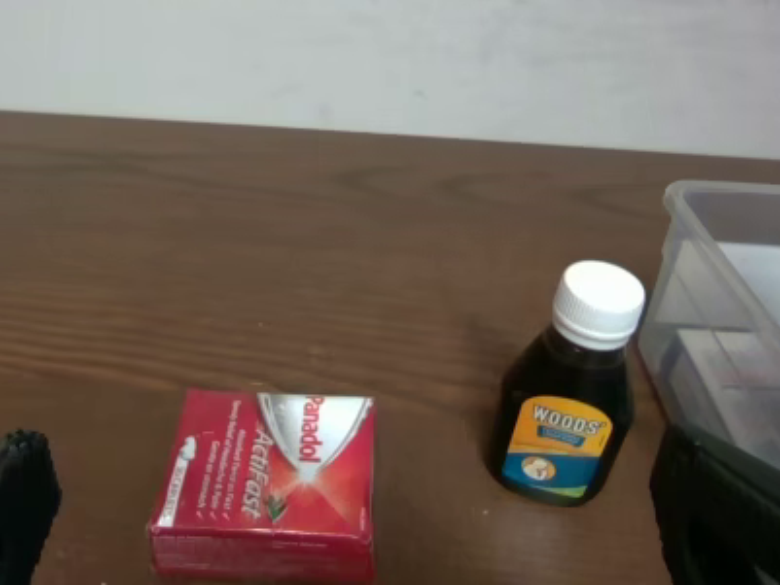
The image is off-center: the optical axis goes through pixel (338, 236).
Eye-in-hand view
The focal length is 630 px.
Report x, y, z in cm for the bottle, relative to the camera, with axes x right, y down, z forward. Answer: [8.8, 6.4, 24.7]
